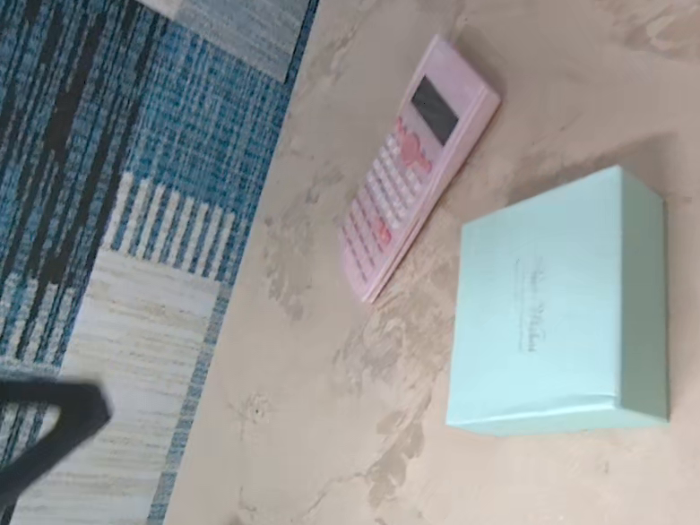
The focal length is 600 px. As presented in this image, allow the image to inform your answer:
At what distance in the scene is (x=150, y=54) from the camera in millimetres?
662

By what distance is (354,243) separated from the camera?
433mm

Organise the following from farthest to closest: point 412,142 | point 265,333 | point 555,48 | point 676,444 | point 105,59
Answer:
point 105,59 > point 265,333 > point 412,142 > point 555,48 > point 676,444

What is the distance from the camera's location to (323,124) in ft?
1.850

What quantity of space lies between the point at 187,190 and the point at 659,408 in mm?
558

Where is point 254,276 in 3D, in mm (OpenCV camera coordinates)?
(-77, 15, 599)

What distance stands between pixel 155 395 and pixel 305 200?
0.891 feet

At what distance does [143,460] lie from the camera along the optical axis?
68.7cm

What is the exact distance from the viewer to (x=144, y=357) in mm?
679

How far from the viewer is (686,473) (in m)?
0.196

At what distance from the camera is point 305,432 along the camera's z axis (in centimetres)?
44.5

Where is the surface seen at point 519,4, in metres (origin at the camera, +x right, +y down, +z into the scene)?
(0.105, -0.147, 0.372)

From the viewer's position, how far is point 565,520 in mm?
237

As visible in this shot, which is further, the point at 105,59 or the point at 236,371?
the point at 105,59

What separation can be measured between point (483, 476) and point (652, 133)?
0.173 m

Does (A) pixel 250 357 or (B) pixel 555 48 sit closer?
(B) pixel 555 48

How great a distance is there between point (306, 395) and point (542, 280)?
0.257 meters

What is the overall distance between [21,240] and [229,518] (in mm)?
294

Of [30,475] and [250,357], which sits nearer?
[30,475]

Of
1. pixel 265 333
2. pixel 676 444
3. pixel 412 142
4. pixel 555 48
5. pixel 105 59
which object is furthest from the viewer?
pixel 105 59

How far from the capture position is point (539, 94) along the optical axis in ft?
1.088

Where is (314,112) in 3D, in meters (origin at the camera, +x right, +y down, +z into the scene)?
(-0.023, -0.123, 0.591)

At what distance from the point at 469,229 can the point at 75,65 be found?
46.8cm
